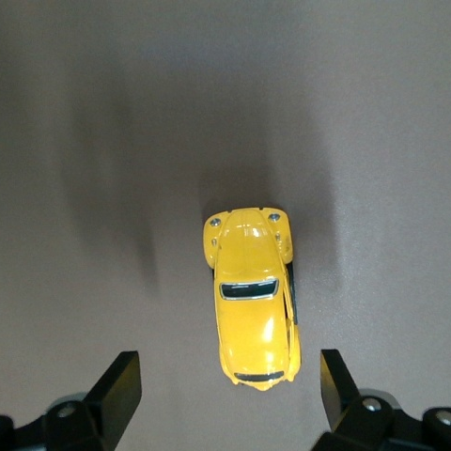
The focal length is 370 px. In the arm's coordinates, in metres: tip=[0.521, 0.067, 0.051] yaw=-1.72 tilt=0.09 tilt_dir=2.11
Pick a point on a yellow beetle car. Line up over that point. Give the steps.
Yellow beetle car: pixel (247, 240)
Going straight down, the gripper lands at: (235, 341)
Error right in the image ~ 0.006 m
Error up in the image ~ 0.049 m
Image right, in the arm's axes = (cos(yaw), sin(yaw)) = (cos(-1.72), sin(-1.72)) = (-0.149, -0.989)
Image up, in the arm's axes = (-sin(yaw), cos(yaw)) = (0.989, -0.149)
Move = error right * image right + error up * image up = 0.006 * (-0.149, -0.989) + 0.049 * (0.989, -0.149) = (0.048, -0.013) m
Goal = tip + move = (0.521, 0.067) + (0.048, -0.013) = (0.569, 0.054) m
Distance to move = sqrt(0.048**2 + (-0.013)**2) = 0.050 m
Lined up before the move (within 0.02 m)? 0.050 >= 0.02, so no
